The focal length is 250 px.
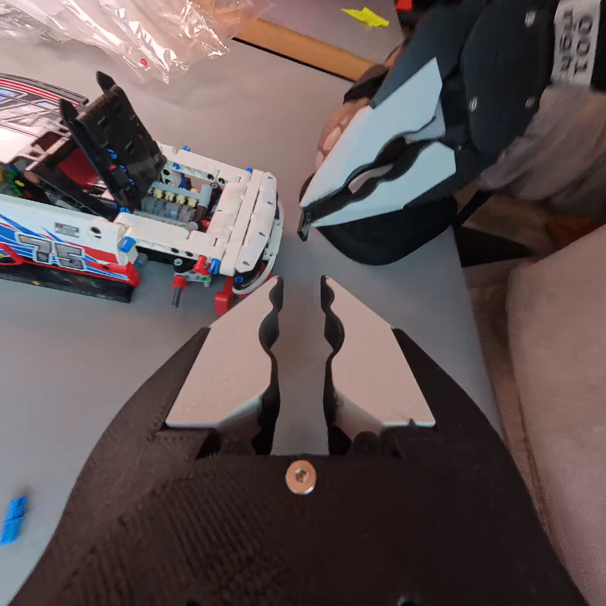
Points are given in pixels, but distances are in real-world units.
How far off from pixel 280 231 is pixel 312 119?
0.250 m

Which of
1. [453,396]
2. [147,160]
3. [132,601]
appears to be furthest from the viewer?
[147,160]

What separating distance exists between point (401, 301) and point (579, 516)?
16.1 centimetres

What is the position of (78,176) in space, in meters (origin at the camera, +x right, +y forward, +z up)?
(-0.130, 0.147, 0.073)

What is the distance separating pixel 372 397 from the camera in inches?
2.76

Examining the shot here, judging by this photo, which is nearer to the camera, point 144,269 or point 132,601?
point 132,601

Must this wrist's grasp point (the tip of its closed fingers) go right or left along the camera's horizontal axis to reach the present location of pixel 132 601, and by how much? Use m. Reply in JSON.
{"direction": "left", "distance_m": 0.025}

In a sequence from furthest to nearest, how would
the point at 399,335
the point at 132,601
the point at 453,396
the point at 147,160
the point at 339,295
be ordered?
the point at 147,160, the point at 339,295, the point at 399,335, the point at 453,396, the point at 132,601

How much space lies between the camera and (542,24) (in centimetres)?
13.8

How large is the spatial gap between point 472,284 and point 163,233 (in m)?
0.294

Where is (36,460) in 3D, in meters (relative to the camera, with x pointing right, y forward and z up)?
(-0.129, 0.123, -0.076)

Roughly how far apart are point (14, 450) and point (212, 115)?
1.131ft

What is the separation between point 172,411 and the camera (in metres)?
0.066

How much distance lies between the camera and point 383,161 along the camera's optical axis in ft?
0.658

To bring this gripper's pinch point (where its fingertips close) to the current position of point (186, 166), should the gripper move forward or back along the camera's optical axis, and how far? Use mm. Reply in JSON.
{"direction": "forward", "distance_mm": 30}

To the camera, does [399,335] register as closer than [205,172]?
Yes

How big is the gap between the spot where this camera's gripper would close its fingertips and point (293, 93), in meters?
0.369

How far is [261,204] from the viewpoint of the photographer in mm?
184

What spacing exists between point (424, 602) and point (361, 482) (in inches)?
0.65

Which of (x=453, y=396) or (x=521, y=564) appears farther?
(x=453, y=396)

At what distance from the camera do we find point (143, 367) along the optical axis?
154 mm

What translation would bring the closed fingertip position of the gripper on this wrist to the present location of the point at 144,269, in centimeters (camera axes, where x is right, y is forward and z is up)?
(-11.5, 3.2, 1.0)

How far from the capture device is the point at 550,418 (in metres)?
0.166

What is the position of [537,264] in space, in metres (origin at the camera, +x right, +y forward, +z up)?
(0.211, 0.229, 0.035)

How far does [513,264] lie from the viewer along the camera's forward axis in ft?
0.946

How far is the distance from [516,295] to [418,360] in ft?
0.698

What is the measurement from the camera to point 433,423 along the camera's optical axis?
0.210ft
